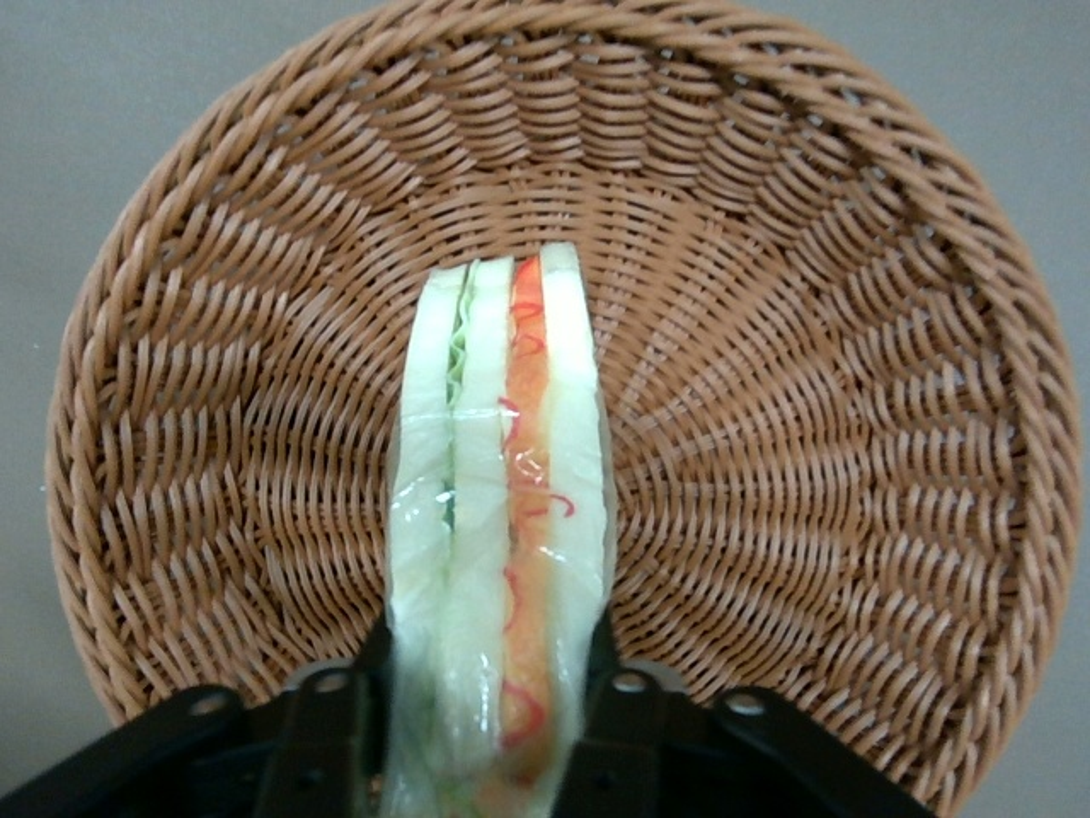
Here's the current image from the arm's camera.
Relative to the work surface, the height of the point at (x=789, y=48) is 0.057 metres.
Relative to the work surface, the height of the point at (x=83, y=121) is 0.000 metres.
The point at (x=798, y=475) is 0.017 metres above the work surface.
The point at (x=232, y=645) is 0.026 metres above the work surface.
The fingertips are 0.082 metres off the work surface.
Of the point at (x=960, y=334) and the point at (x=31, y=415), the point at (x=31, y=415) is lower.
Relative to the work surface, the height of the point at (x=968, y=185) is 0.059 metres.
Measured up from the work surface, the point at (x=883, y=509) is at 0.018 metres.
